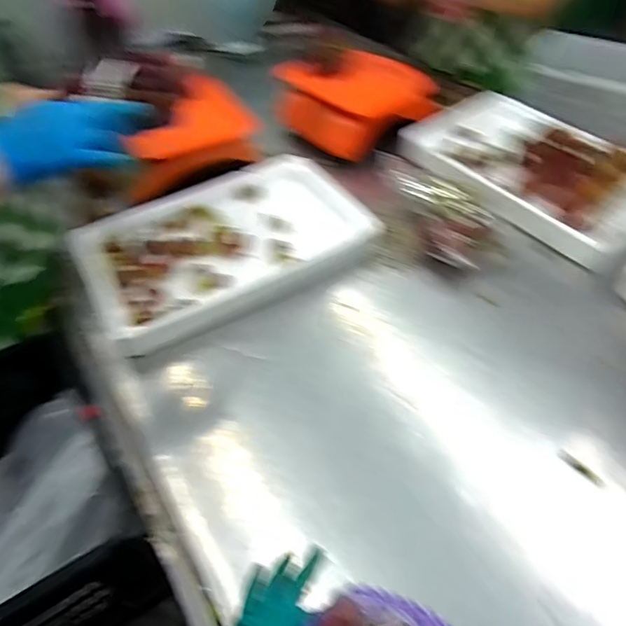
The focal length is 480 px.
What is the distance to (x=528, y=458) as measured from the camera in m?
0.64

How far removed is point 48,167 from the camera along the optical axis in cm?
58.5

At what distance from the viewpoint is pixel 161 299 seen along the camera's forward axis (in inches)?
32.77

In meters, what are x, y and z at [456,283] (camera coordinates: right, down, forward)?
(0.255, -0.052, 0.861)

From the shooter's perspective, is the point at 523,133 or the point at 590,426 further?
the point at 523,133

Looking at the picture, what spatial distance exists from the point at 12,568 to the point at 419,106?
1165mm

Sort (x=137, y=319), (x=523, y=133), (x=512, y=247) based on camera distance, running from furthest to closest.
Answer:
(x=523, y=133)
(x=512, y=247)
(x=137, y=319)

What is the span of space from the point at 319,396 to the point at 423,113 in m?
0.79

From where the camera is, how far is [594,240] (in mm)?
874

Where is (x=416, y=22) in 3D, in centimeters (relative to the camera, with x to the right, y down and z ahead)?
(30.3, -85.1, 141.4)

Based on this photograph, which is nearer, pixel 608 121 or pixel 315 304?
pixel 315 304

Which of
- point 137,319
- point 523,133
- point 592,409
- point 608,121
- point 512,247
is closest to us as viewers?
point 592,409

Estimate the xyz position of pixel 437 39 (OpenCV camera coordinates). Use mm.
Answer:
(357, -784, 1384)

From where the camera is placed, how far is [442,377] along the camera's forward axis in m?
0.74

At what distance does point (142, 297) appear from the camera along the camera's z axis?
81.9 centimetres

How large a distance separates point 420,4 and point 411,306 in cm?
91.3

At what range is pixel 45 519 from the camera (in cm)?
68.1

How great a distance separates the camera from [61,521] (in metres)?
0.69

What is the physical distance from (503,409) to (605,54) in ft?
7.25

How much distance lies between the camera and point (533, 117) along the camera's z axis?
111.7 cm

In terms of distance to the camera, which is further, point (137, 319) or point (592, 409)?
point (137, 319)

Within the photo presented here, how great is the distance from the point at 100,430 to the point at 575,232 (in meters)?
0.86

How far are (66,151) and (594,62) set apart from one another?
2.43 m
